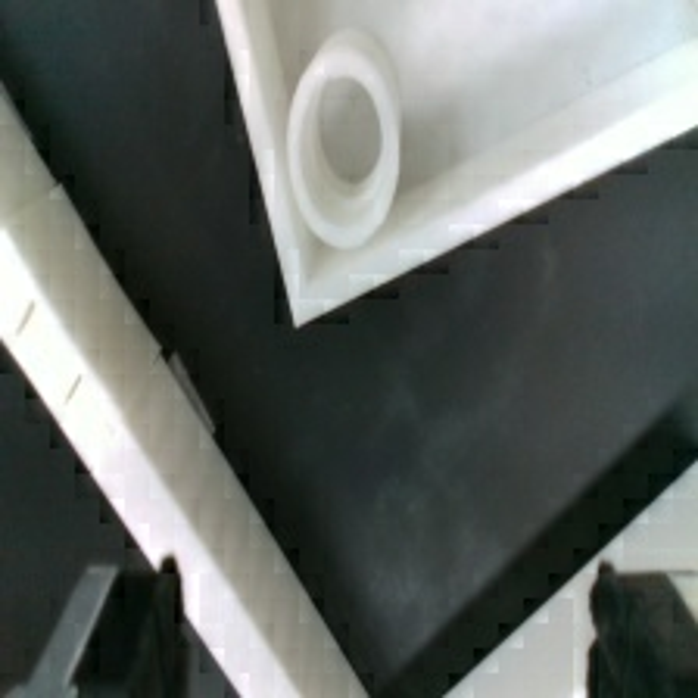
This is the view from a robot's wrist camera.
the point at (126, 135) → the point at (434, 341) length (m) ... 0.120
farther from viewpoint the point at (468, 599) vs the point at (425, 232) ... point at (468, 599)
the point at (434, 341) distance from lens (m) ... 0.185
estimated depth of the point at (609, 353) (m) ... 0.179
